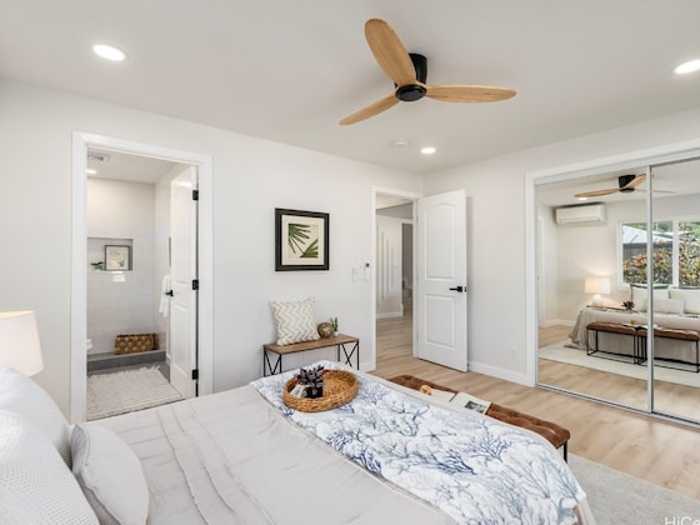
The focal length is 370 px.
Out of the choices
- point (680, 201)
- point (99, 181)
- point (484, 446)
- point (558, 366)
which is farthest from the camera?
point (99, 181)

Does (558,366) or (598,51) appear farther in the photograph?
(558,366)

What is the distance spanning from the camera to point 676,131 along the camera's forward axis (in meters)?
2.85

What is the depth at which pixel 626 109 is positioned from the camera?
279 cm

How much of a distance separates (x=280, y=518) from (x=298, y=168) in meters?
3.31

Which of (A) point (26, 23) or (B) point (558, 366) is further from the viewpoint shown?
(B) point (558, 366)

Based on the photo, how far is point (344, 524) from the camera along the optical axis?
106 cm

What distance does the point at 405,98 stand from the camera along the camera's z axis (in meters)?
2.14

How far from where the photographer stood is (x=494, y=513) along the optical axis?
1117mm

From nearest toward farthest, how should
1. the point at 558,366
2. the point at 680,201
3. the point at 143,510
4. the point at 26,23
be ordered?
the point at 143,510 → the point at 26,23 → the point at 680,201 → the point at 558,366

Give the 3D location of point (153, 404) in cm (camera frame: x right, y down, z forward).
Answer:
(-185, 134, 355)

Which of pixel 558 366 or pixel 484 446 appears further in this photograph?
pixel 558 366

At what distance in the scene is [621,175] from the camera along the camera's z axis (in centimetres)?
321

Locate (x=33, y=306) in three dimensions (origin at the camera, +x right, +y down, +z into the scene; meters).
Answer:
(-2.16, 0.30, 2.61)

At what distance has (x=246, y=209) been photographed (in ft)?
11.6

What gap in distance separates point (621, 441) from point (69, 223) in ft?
14.1

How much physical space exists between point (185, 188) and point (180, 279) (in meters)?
0.89

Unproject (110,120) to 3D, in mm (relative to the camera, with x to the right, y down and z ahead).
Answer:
(-1818, -1083, 2889)

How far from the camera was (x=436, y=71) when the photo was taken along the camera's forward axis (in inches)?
91.3

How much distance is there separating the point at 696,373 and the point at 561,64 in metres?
2.78

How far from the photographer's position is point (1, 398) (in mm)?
1164

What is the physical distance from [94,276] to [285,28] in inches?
185

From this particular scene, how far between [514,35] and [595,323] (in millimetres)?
2831
